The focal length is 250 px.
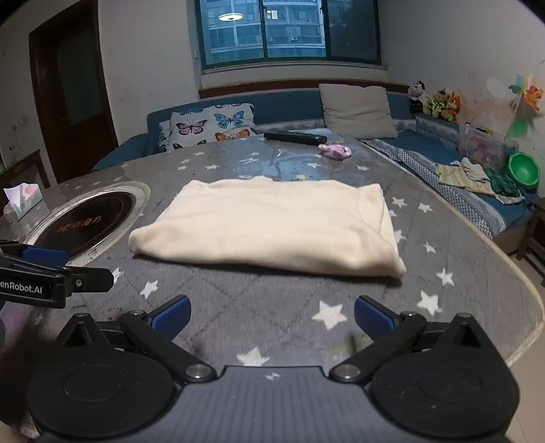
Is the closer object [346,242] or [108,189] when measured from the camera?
[346,242]

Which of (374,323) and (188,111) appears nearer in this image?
(374,323)

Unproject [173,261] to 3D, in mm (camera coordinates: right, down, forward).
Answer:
(-103, 26, 250)

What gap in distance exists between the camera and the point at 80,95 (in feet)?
5.47

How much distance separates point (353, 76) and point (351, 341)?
9.566 ft

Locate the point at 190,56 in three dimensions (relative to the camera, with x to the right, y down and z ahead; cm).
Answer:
(-66.4, -145.7, 159.9)

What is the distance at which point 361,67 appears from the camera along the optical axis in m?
2.24

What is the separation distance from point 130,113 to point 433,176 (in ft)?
7.51

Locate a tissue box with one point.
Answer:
(22, 201)

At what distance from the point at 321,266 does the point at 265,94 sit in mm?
1850

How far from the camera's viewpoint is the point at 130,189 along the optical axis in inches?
17.80

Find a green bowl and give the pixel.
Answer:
[523, 170]

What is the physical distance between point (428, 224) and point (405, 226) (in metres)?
0.04

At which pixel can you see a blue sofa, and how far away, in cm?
(443, 150), 144.8 cm

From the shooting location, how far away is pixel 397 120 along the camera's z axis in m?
1.87

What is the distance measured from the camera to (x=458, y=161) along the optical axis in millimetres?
1251

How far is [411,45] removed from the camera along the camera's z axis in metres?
1.72

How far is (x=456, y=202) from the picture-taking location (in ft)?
3.31

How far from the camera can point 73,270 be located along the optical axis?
0.14m

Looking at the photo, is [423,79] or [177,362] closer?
[177,362]
